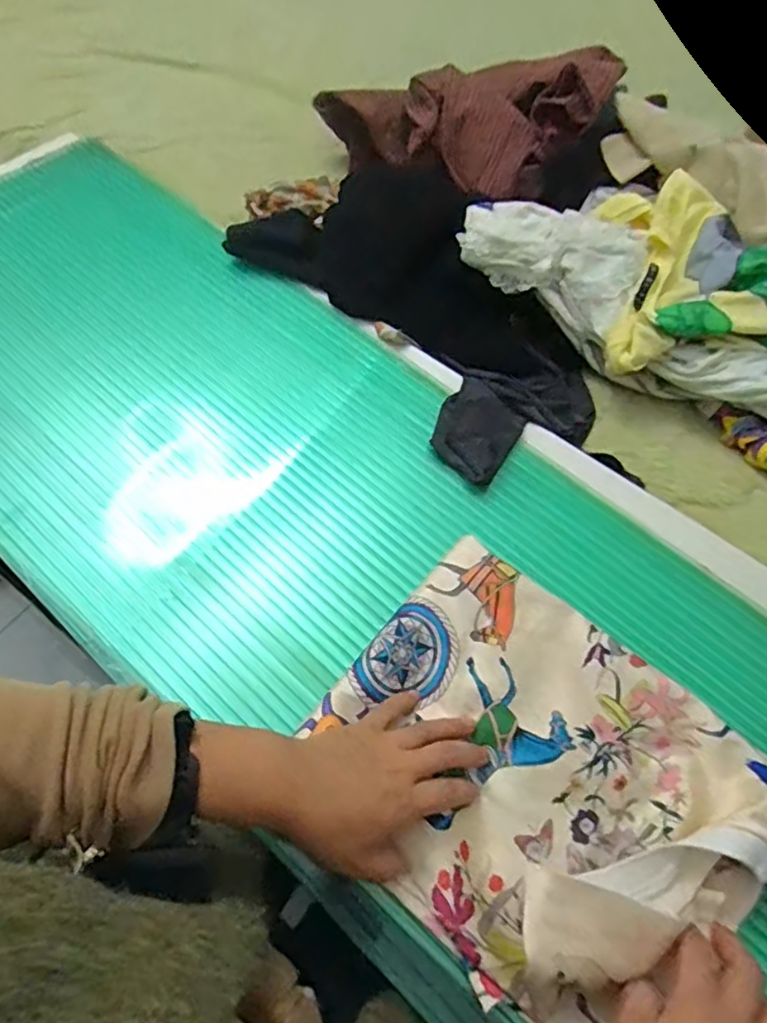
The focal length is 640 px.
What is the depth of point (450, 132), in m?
0.781
